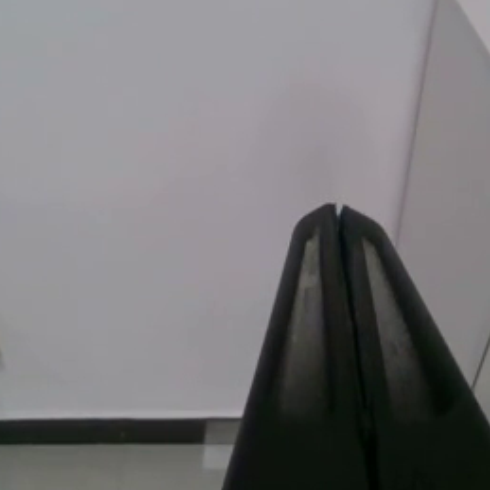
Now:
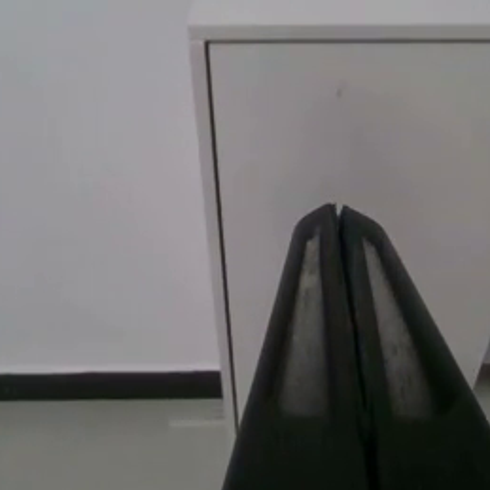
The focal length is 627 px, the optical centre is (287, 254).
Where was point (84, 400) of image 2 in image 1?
[201, 443]
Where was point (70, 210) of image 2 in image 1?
[224, 263]
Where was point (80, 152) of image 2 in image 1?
[246, 206]
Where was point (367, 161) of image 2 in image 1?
out of view
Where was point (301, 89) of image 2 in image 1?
out of view
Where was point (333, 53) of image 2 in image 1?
out of view
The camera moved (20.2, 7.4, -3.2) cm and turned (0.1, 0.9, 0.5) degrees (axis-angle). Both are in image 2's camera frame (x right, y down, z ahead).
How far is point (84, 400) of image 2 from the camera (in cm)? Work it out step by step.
In image 1: (201, 443)
Lens distortion: small
Without the rotation = (201, 443) rotated by (-0.1, -0.9, -0.5) degrees = (193, 445)
Parallax in x = 193 - 84 = 109 px
Pixels from centre = 193 - 287 = -94 px
Depth = (focal length * move right - pixels from centre * move ahead) / parallax = (627 * 20.2 - (-94) * (-3.2)) / 109 = (12665.4 - 300.8) / 109 = 12364.6 / 109 = 113.4 cm
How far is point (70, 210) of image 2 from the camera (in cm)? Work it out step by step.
In image 1: (224, 263)
Lens distortion: small
Without the rotation = (224, 263) rotated by (-0.1, -0.9, -0.5) degrees = (214, 265)
Parallax in x = 214 - 70 = 144 px
Pixels from centre = 214 - 287 = -73 px
Depth = (focal length * move right - pixels from centre * move ahead) / parallax = (627 * 20.2 - (-73) * (-3.2)) / 144 = (12665.4 - 233.6) / 144 = 12431.8 / 144 = 86.3 cm
